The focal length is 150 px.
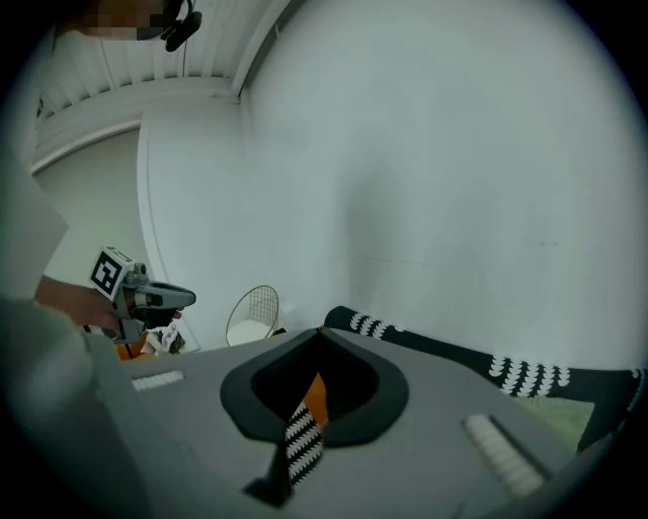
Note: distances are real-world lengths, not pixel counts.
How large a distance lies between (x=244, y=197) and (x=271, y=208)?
0.410 metres

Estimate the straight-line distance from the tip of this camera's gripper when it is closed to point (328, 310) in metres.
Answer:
0.964

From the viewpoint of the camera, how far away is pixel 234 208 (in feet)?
4.223

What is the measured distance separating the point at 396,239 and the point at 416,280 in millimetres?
173

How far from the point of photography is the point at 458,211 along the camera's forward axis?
35.4cm

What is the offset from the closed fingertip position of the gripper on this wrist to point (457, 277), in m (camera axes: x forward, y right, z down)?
(0.295, 0.449, 0.014)

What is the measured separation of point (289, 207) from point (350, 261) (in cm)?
57.1

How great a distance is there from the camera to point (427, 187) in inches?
15.82

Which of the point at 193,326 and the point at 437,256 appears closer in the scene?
the point at 437,256

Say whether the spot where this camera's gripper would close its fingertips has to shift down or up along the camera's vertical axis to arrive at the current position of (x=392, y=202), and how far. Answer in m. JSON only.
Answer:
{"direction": "up", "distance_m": 0.252}

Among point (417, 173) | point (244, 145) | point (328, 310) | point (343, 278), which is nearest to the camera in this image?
point (417, 173)

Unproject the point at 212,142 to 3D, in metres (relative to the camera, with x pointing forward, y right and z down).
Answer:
(1.071, -1.056, -1.099)

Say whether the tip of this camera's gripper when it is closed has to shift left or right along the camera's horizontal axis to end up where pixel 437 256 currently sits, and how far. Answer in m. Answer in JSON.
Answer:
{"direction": "right", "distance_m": 0.394}

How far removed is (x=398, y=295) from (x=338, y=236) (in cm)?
39.9

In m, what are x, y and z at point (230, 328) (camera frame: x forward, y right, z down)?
(1.171, -0.818, 0.645)

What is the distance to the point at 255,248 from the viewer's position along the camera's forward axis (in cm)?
143.6

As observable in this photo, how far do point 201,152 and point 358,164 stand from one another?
58.51 inches

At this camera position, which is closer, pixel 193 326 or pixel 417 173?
pixel 417 173

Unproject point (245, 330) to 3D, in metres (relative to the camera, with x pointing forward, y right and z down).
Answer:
(1.141, -0.648, 0.629)

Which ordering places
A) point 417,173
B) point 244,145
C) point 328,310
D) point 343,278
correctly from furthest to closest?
point 244,145 → point 328,310 → point 343,278 → point 417,173

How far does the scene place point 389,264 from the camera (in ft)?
1.965

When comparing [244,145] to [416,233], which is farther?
[244,145]

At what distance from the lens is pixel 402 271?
55.8cm

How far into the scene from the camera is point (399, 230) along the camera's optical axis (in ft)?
1.717

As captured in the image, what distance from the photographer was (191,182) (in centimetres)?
104.5

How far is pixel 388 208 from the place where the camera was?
0.531 metres

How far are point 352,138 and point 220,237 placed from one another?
1.317 metres
